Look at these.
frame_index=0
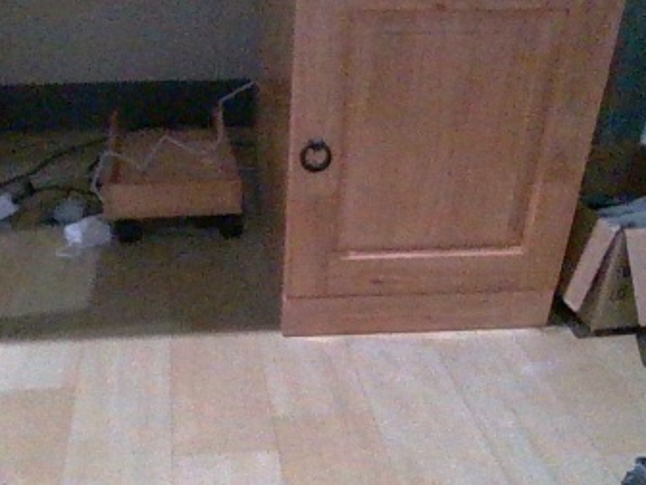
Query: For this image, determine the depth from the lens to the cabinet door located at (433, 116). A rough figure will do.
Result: about 104 cm
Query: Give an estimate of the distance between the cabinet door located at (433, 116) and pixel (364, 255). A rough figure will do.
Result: about 21 cm
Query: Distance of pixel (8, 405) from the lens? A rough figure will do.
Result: about 95 cm
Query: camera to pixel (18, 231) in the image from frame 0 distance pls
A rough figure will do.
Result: about 141 cm
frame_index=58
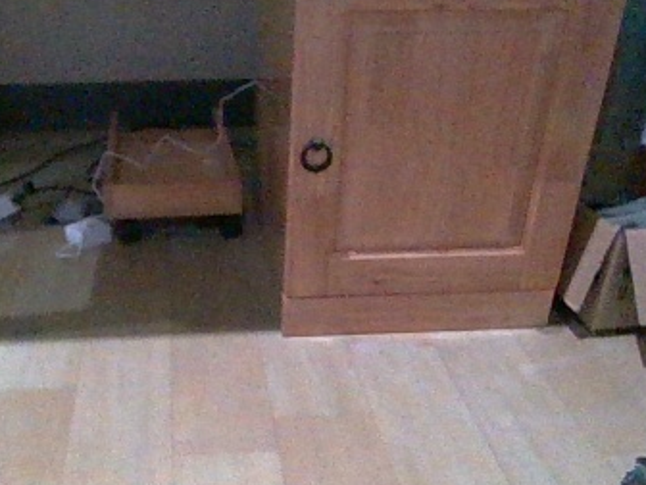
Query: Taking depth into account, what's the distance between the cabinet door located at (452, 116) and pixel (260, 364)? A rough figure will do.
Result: about 42 cm
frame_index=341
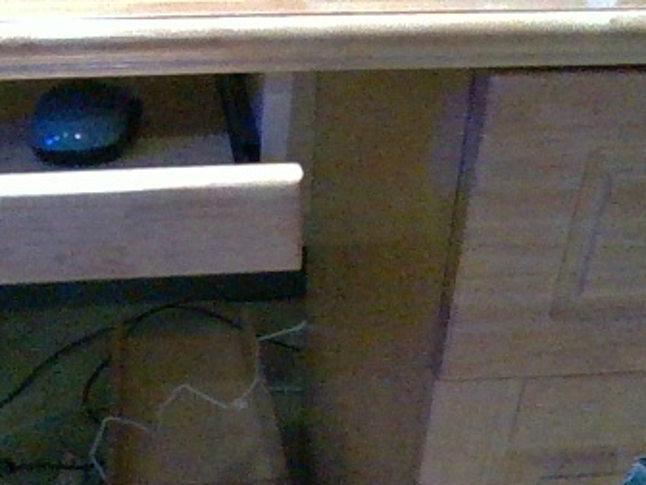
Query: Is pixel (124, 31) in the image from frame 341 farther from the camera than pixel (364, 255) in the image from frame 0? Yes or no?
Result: no
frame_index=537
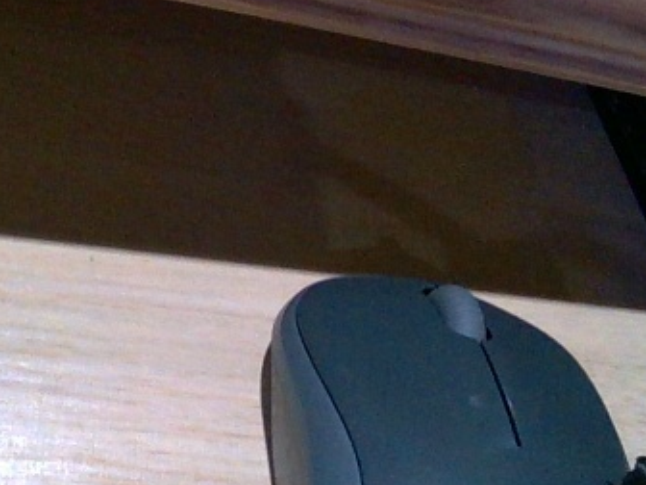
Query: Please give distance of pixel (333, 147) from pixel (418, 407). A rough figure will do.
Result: about 9 cm
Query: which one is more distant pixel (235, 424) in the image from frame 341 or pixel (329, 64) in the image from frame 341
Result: pixel (235, 424) in the image from frame 341
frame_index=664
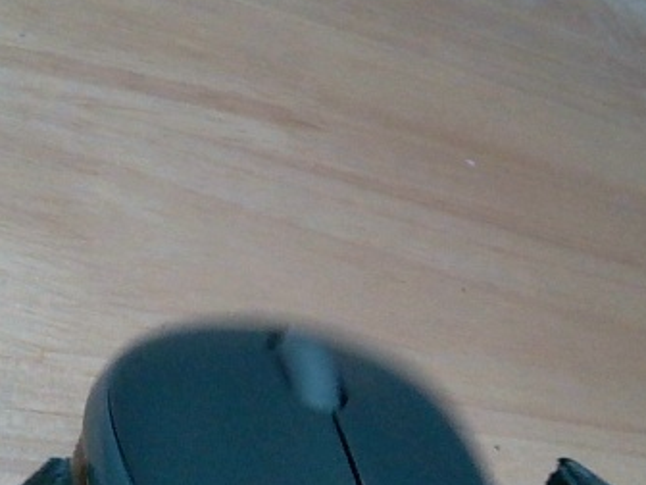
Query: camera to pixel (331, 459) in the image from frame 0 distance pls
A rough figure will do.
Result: about 89 cm
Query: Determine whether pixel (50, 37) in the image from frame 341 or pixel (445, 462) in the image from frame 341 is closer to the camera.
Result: pixel (50, 37) in the image from frame 341
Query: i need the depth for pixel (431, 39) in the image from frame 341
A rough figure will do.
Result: about 38 cm
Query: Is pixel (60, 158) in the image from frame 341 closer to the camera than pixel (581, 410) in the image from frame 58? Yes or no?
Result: yes
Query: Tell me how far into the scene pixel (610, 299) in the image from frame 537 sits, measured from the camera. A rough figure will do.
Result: about 19 cm
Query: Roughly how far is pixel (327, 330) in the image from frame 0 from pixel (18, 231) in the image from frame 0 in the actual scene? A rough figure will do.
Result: about 66 cm
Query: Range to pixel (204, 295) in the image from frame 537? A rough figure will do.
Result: about 15 cm
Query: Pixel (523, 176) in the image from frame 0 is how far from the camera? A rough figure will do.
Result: about 109 cm
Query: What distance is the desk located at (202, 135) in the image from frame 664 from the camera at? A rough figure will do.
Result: about 21 cm
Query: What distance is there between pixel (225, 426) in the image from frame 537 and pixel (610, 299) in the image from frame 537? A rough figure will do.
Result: about 10 cm
